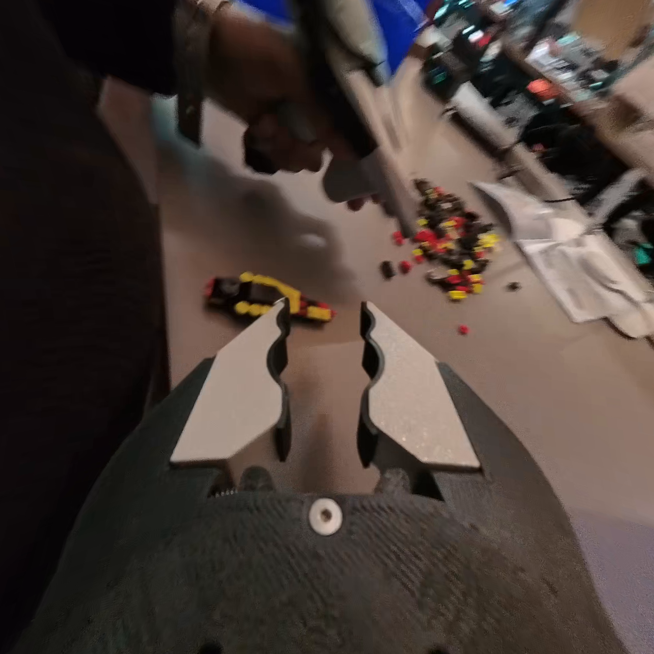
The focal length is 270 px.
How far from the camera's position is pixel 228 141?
0.27m

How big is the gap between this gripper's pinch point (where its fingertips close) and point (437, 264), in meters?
0.19

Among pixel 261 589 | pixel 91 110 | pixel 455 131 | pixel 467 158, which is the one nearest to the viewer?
pixel 261 589

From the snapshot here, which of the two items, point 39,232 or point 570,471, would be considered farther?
point 570,471

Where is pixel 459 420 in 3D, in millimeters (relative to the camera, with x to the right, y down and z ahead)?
(35, 25, 72)

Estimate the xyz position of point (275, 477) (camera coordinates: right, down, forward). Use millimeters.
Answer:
(-28, 80, 147)

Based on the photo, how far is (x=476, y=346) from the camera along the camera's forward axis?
25.3 centimetres

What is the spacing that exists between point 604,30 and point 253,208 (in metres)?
2.20

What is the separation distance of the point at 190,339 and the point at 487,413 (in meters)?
0.16

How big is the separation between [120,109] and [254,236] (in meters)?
0.17

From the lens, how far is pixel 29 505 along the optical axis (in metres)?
0.09

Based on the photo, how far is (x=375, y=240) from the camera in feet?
0.91

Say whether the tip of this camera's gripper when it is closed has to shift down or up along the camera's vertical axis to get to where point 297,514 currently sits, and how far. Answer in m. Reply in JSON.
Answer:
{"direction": "down", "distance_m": 0.049}

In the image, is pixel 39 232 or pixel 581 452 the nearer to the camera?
pixel 39 232

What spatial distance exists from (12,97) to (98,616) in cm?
17.8

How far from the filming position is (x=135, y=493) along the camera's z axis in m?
0.06

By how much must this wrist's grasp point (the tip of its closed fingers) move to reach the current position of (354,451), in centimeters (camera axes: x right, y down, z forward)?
(1.7, 9.1, 1.5)

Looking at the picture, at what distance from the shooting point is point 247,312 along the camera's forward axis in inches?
7.37

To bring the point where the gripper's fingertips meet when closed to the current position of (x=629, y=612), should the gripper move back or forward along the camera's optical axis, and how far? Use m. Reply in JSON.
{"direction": "forward", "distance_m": 0.027}

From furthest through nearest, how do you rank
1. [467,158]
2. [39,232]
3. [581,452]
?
1. [467,158]
2. [581,452]
3. [39,232]

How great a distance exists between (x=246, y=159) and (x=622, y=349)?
1.595 ft

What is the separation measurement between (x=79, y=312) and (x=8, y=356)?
0.087 ft

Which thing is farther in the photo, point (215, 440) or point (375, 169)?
point (375, 169)

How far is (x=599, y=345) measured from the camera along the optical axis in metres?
0.33

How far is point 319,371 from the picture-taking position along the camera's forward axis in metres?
0.19

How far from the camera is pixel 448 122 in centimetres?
54.3

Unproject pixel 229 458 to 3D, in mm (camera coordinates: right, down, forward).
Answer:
(-22, 30, 63)
